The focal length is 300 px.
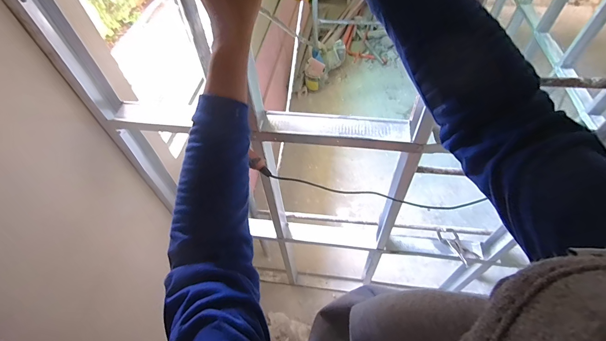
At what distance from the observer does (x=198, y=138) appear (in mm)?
331

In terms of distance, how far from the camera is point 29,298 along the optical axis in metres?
0.739

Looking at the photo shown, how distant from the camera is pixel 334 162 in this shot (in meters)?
2.195

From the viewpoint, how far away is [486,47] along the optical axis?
0.284 m

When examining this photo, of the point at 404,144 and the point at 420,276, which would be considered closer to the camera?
the point at 404,144

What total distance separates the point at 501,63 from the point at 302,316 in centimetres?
161.6

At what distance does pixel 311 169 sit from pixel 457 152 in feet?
6.428

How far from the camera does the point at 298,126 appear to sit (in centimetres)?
74.8

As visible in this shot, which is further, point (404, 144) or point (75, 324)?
point (75, 324)

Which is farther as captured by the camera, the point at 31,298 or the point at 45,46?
the point at 31,298

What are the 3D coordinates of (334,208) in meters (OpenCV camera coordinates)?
(0.204, 0.248, 1.992)

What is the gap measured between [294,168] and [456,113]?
187.5cm

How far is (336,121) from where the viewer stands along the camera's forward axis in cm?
74.6

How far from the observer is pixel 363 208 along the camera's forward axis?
2054 millimetres

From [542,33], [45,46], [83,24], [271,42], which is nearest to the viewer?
[45,46]

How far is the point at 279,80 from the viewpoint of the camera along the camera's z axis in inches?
109.31

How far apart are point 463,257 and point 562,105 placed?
3.494ft

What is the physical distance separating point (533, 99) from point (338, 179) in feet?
6.205

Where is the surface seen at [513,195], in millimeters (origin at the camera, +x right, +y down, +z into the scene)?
(193, 23, 277)

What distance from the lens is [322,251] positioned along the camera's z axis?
1.766 metres

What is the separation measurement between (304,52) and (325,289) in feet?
6.702

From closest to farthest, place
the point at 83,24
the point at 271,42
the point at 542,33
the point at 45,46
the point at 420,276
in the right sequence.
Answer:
the point at 45,46
the point at 83,24
the point at 420,276
the point at 542,33
the point at 271,42

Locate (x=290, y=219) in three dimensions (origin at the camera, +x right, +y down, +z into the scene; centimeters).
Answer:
(-5.8, 23.2, 144.1)
